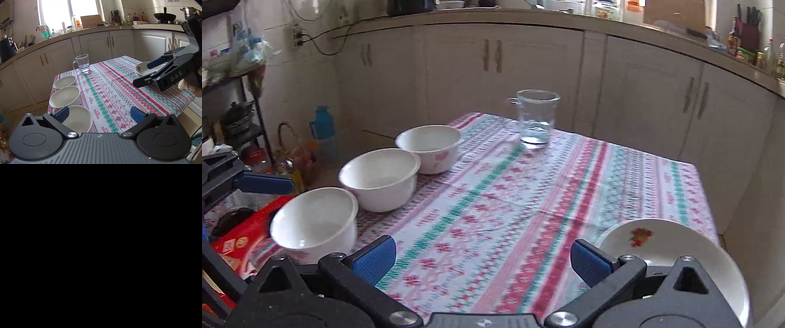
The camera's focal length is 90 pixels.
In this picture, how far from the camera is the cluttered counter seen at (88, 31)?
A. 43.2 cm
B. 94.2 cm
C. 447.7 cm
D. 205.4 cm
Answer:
B.
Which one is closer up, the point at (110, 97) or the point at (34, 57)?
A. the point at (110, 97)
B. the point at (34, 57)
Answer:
A.
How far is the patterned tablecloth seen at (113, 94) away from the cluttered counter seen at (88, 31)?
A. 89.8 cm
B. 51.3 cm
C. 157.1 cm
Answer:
A.
